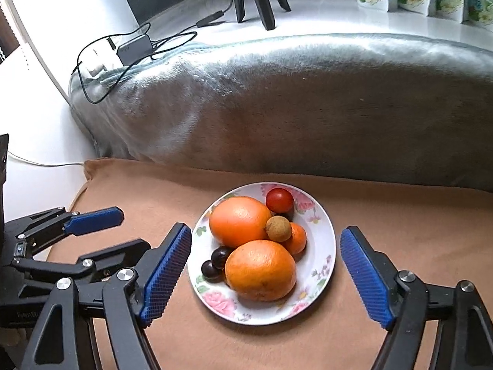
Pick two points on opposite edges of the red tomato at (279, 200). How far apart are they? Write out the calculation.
Actual span: about 3.3 cm
Edges: (265, 200), (293, 200)
Apparent span = 293 - 265 = 28 px
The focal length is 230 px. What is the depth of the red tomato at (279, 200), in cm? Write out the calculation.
Depth = focal length * actual span / apparent span = 230 * 3.3 / 28 = 27.1 cm
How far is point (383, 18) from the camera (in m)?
0.230
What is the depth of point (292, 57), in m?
0.194
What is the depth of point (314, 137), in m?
0.254
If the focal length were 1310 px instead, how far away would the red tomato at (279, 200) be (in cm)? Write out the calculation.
Depth = focal length * actual span / apparent span = 1310 * 3.3 / 28 = 154.4 cm
